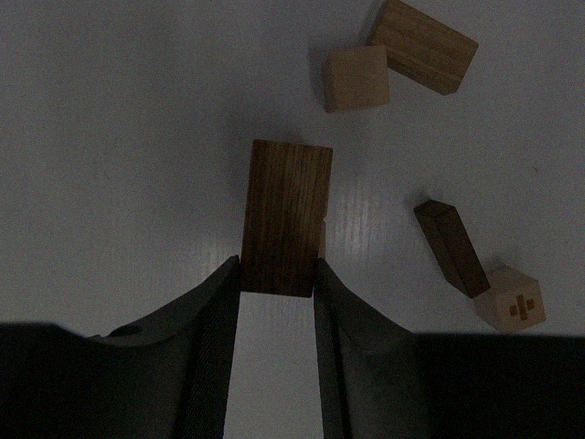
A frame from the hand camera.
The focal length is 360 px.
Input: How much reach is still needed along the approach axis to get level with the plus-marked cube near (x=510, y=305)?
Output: 2.1 cm
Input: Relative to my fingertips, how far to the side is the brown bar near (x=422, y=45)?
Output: 7.9 cm right
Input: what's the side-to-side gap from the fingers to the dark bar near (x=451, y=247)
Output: 10.0 cm right
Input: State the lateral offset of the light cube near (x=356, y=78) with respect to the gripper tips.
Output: 3.9 cm right
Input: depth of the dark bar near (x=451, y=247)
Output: 21.1 cm
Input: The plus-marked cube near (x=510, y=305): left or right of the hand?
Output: right
